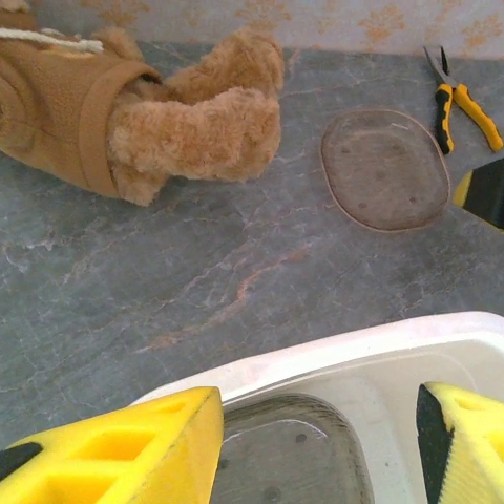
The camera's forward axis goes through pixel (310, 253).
(1) Where does the brown teddy bear lie, in mm, relative to the point between the gripper's closed fingertips? Use camera axes x right, y down, z forward.
Solution: [-161, -134, 186]
